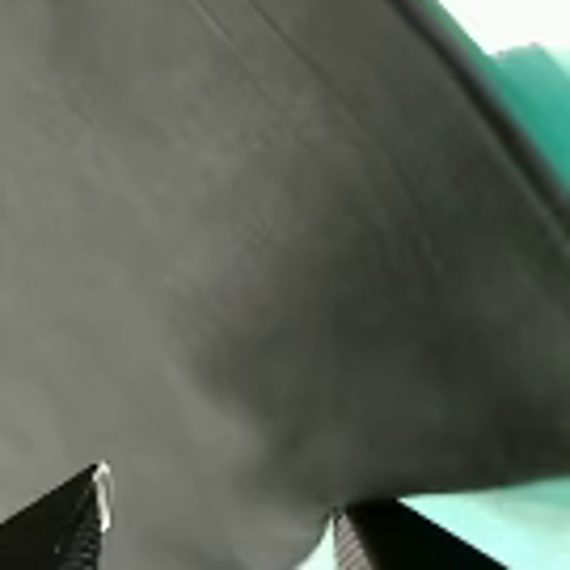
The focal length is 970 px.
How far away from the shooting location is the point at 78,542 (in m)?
0.138

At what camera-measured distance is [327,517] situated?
17.5cm

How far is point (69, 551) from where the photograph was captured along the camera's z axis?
0.133 metres

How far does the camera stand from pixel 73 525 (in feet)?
0.445

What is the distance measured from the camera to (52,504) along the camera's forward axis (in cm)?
14.2

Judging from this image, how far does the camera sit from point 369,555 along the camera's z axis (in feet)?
0.447

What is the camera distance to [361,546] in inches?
5.56

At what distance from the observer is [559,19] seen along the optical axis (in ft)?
0.433

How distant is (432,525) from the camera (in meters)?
0.137
